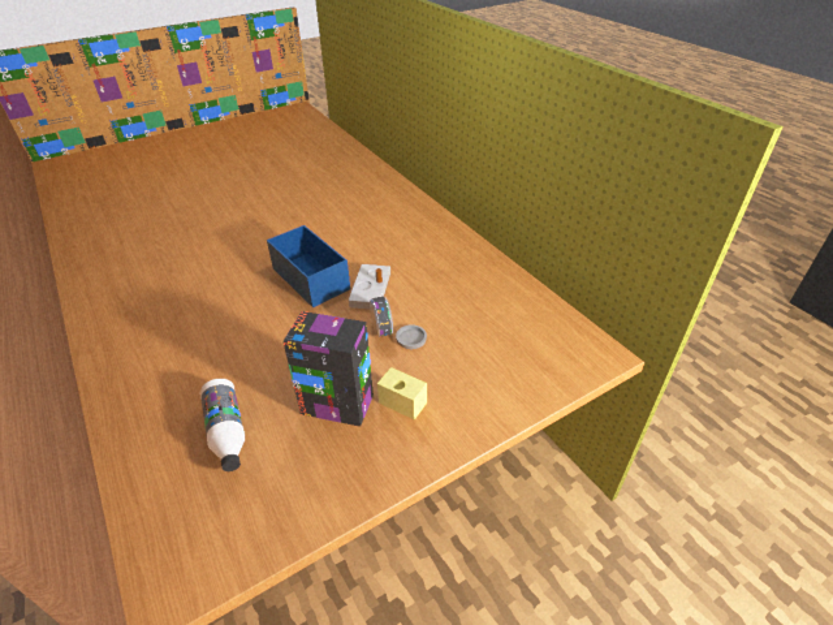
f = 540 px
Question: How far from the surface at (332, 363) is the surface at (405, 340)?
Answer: ~29.3 centimetres

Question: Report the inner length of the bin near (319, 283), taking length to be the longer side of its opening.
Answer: ~18.8 centimetres

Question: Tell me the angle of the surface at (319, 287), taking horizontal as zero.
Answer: ~90 degrees

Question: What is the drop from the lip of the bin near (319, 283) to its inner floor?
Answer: ~8.4 centimetres

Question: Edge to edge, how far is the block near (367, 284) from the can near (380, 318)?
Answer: ~3.0 centimetres

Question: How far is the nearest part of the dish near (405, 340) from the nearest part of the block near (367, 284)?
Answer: ~8.8 centimetres

